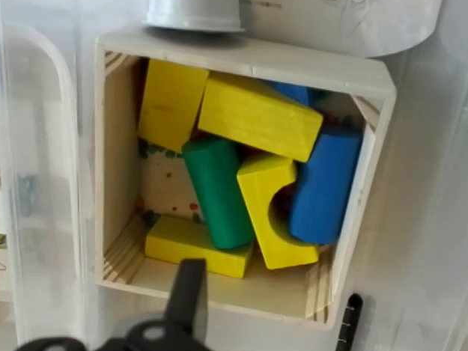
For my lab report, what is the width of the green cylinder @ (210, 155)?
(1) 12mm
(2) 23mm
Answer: (2)
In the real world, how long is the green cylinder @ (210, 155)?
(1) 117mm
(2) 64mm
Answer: (2)
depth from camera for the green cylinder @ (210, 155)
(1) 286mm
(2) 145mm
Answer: (1)
